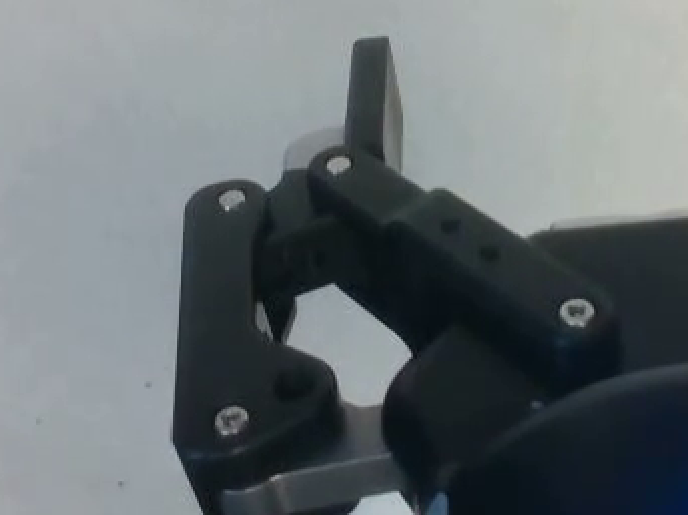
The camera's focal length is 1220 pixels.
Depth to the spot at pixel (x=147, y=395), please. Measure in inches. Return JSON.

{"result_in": 25.6}

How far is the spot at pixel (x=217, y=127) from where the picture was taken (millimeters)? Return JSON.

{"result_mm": 528}

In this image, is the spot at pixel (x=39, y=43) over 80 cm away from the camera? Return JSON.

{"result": false}

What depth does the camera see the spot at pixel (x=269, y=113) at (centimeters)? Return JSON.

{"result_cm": 52.0}

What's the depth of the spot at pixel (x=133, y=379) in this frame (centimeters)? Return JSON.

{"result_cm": 64.4}

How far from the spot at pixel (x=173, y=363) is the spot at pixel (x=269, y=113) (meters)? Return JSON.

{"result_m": 0.171}

